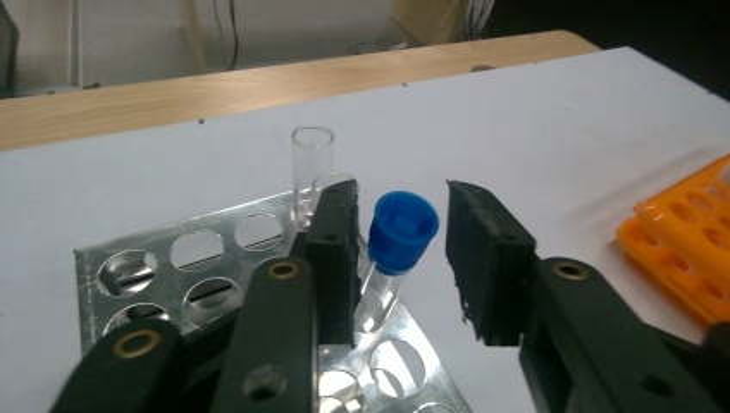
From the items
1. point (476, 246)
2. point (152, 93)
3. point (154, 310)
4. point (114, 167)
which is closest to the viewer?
point (476, 246)

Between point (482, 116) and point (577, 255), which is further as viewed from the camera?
point (482, 116)

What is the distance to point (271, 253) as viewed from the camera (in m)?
0.143

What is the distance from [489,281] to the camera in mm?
79

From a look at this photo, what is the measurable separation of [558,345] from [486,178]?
10.18 inches

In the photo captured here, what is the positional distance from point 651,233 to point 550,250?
60 mm

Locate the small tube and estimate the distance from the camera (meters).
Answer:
(391, 258), 0.080 meters

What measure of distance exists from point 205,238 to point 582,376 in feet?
0.427

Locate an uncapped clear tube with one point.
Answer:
(312, 167)

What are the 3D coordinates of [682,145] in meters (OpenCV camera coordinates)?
(0.327, -0.063, 0.381)

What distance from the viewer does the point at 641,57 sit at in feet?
1.702

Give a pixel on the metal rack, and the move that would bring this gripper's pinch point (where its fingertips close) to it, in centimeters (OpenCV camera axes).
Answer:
(214, 258), offset (-6.5, 1.2, 2.5)

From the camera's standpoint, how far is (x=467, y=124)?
353 mm

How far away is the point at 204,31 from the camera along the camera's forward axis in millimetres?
1432

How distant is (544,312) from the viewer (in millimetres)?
67

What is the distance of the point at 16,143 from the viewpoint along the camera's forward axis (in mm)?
289

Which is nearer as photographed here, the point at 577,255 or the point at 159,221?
the point at 159,221

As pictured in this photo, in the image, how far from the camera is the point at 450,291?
9.02 inches

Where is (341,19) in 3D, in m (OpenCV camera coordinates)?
(-0.129, -1.046, 2.082)

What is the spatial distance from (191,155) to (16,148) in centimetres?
14.0
